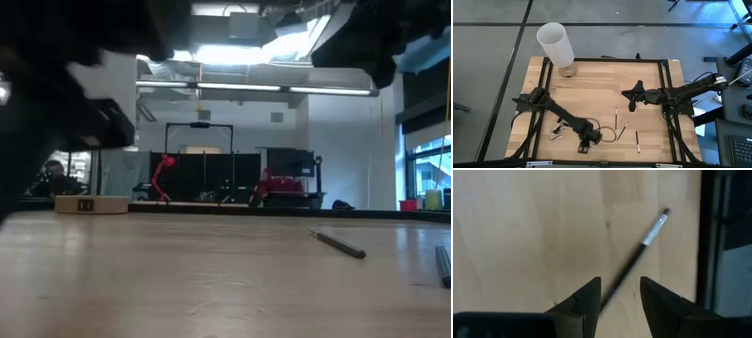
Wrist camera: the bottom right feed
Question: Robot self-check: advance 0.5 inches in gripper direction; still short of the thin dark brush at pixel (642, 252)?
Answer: Yes

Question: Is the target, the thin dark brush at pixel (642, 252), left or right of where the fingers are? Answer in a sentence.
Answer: Aligning the TCP with the thin dark brush at pixel (642, 252) requires a shift to the right.

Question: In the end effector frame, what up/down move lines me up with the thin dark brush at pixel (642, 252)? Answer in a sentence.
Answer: The gripper's vertical error to the thin dark brush at pixel (642, 252), expressed in its own frame, is 0.5 inches up.

